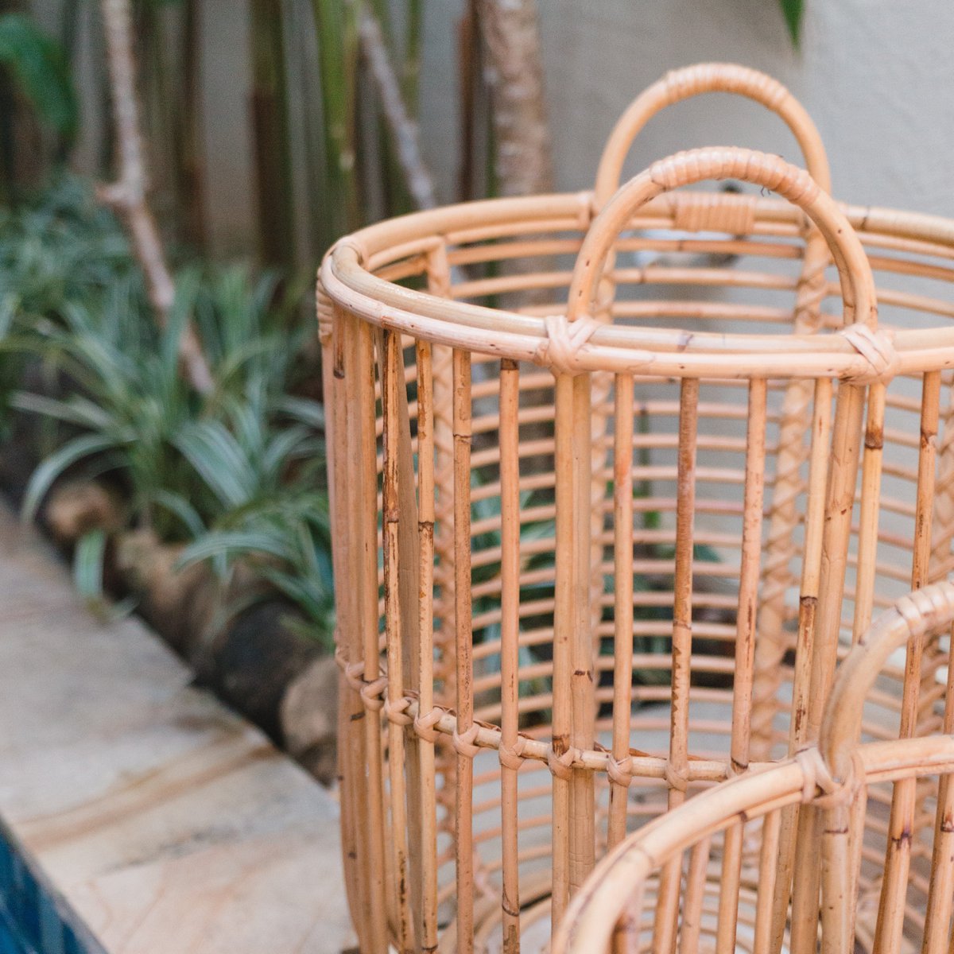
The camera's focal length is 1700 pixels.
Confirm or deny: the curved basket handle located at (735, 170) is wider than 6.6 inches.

No

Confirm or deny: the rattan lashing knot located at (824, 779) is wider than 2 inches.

No

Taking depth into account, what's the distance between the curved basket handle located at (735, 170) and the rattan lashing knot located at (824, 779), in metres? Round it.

0.29 metres

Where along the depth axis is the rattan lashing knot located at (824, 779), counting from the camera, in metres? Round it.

0.76 metres

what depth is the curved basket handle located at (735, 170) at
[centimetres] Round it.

82 centimetres

